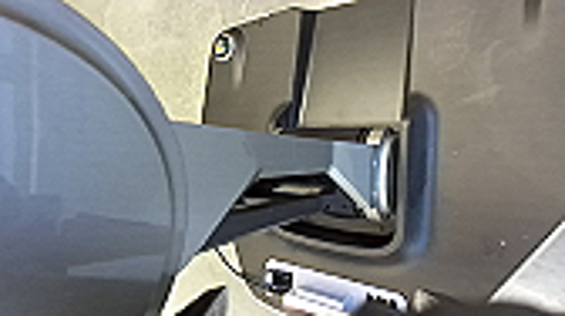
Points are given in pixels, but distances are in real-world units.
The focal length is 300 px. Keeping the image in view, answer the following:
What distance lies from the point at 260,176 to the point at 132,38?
1.341m

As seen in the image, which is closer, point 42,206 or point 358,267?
point 42,206

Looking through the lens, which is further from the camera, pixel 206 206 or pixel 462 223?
pixel 462 223

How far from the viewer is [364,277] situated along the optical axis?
41.6 cm

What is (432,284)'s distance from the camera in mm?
369

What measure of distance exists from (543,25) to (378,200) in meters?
0.278

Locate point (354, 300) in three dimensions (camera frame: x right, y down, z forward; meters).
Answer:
(0.100, 0.196, 0.416)

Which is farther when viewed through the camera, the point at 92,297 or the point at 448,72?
the point at 448,72

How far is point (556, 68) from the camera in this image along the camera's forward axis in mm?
339

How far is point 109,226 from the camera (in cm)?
10.4

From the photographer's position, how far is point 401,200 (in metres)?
0.371

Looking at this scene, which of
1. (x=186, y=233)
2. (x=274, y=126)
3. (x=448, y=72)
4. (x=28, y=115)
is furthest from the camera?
(x=274, y=126)

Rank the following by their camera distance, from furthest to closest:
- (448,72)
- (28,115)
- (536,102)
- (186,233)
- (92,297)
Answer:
(448,72)
(536,102)
(186,233)
(92,297)
(28,115)

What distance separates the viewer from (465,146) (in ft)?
1.212

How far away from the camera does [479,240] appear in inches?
13.82

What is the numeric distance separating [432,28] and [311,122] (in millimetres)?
227

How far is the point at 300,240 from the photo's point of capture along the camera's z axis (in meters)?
0.454

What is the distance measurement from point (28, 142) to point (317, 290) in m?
0.436

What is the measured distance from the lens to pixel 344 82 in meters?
0.515

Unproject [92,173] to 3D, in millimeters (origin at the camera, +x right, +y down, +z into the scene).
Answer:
(-61, 5, 98)

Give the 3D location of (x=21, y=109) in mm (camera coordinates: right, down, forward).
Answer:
(-71, -13, 83)

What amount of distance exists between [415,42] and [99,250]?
44.4 centimetres

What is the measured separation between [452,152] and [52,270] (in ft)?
1.311
